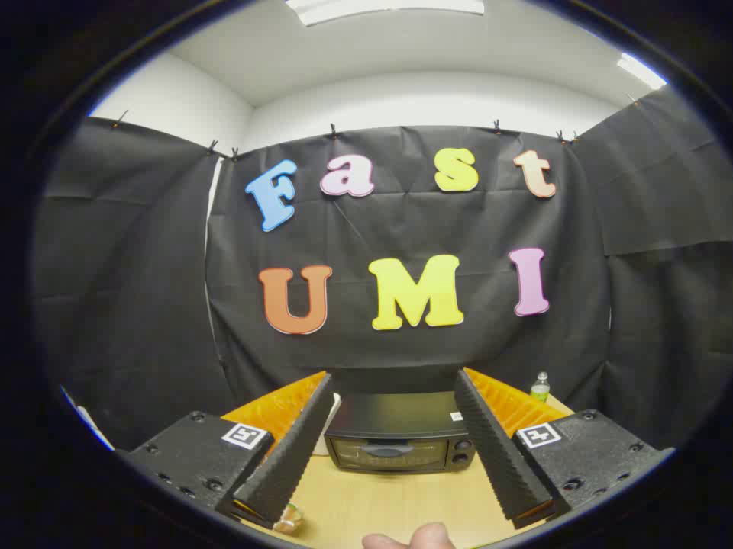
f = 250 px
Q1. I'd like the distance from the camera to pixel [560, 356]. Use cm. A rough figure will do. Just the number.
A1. 77

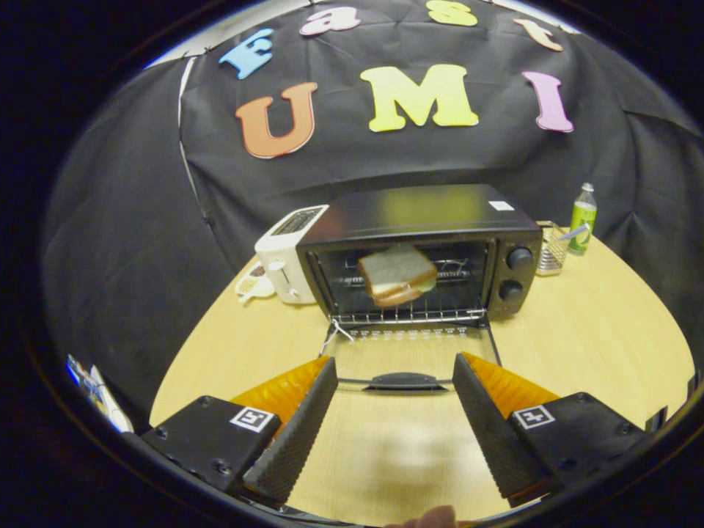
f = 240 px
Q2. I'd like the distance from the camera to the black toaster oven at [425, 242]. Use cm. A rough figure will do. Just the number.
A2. 27

